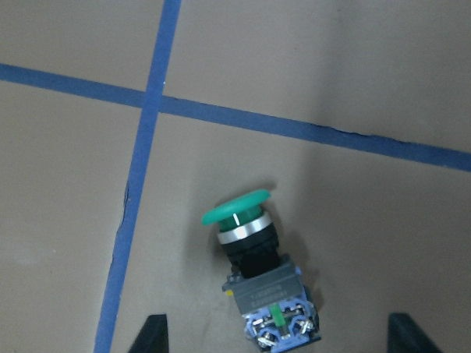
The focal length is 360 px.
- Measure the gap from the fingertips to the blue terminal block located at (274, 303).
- Approximately 0.6 inches.
